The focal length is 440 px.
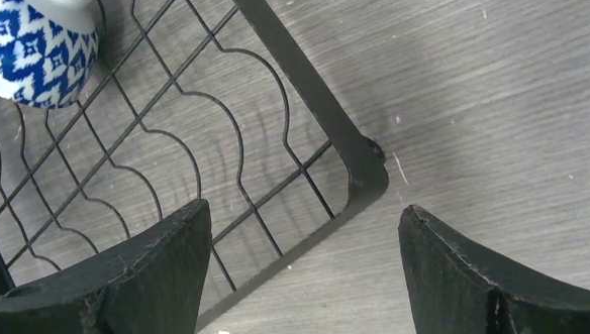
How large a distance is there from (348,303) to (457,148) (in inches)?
3.91

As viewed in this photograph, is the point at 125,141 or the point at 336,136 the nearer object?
the point at 336,136

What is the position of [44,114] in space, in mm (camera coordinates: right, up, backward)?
(-174, 37, -310)

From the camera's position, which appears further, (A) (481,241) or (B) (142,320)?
(A) (481,241)

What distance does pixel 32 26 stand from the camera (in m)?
0.23

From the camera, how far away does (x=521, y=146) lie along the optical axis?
19.2 centimetres

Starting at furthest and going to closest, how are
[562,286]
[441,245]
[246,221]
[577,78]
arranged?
1. [246,221]
2. [577,78]
3. [441,245]
4. [562,286]

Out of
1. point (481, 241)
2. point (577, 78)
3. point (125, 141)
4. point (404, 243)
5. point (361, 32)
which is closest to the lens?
point (404, 243)

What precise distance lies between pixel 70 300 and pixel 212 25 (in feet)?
0.75

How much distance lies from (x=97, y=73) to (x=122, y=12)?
1.85 inches

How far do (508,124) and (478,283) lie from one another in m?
0.14

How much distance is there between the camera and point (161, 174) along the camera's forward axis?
0.951 feet

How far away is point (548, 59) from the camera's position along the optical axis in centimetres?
18.6

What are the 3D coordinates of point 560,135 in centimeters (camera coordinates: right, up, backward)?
(11.6, 1.4, -18.5)

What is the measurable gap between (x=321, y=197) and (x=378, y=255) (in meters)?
0.04

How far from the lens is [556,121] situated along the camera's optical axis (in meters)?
0.19

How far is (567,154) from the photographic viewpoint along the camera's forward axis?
184mm

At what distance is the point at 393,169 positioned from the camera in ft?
0.72

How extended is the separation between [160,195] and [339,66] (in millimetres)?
146

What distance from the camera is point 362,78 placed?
226 millimetres

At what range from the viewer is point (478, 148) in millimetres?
201

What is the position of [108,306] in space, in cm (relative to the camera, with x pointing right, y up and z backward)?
(-3.2, -2.4, -7.7)

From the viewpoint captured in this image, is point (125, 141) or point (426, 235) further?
point (125, 141)
